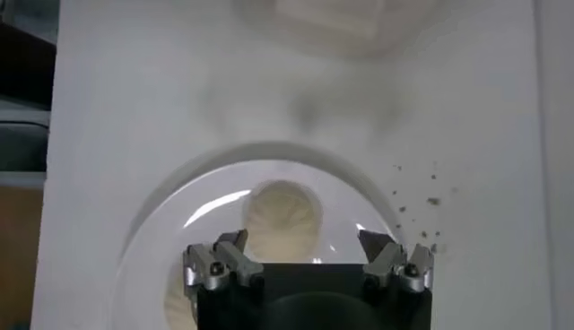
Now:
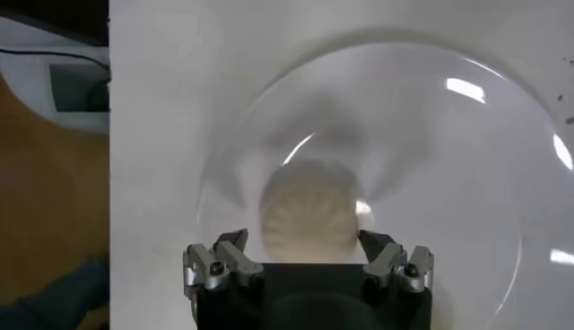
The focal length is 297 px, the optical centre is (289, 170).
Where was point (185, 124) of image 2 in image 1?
[108, 217]
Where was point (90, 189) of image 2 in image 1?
[26, 248]
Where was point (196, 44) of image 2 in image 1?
[121, 155]
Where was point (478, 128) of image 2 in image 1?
[335, 219]
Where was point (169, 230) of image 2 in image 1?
[88, 307]
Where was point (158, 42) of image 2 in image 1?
[89, 153]
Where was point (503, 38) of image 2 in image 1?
[352, 152]
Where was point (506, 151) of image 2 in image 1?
[356, 235]
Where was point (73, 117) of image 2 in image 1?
[15, 176]
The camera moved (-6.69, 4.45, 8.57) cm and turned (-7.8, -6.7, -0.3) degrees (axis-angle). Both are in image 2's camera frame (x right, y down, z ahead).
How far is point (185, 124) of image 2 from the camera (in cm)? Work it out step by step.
In image 1: (108, 217)
Lens distortion: small
Without the rotation = (108, 217) rotated by (7.8, 6.7, 0.3) degrees = (154, 174)
Disparity in y = 174 − 124 = 50 px
Pixels from centre = 174 − 170 = 4 px
Depth = (focal length × move down − pixels from centre × move ahead) ÷ disparity = (297 × 4.45 − 4 × 8.57) ÷ 50 = (1321.65 − 34.28) ÷ 50 = 1287.37 ÷ 50 = 25.7 cm
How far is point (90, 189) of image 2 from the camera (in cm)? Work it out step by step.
In image 1: (26, 248)
Lens distortion: small
Without the rotation = (26, 248) rotated by (7.8, 6.7, 0.3) degrees = (87, 200)
Disparity in y = 200 − 189 = 11 px
Pixels from centre = 200 − 170 = 30 px
Depth = (focal length × move down − pixels from centre × move ahead) ÷ disparity = (297 × 4.45 − 30 × 8.57) ÷ 11 = (1321.65 − 257.1) ÷ 11 = 1064.55 ÷ 11 = 96.8 cm
